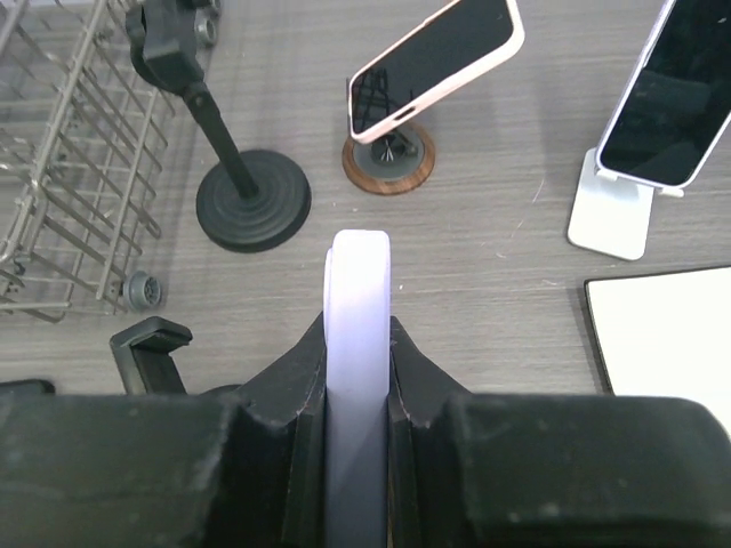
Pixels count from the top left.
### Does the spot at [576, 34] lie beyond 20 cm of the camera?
Yes

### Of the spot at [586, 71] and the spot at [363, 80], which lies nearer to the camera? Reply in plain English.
It's the spot at [363, 80].

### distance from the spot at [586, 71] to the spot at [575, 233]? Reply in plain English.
About 20.6 cm.

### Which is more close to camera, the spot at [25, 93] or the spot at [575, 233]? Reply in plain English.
Closer: the spot at [575, 233]

